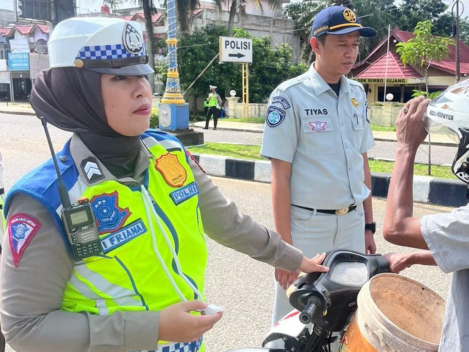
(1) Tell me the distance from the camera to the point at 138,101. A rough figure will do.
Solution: roughly 1.9 m
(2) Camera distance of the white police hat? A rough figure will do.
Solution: roughly 1.9 m
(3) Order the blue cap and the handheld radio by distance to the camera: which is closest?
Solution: the handheld radio
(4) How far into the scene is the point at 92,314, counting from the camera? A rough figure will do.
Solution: roughly 1.8 m
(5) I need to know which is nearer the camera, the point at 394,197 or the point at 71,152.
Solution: the point at 71,152
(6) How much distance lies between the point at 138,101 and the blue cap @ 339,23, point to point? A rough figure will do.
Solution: roughly 1.4 m
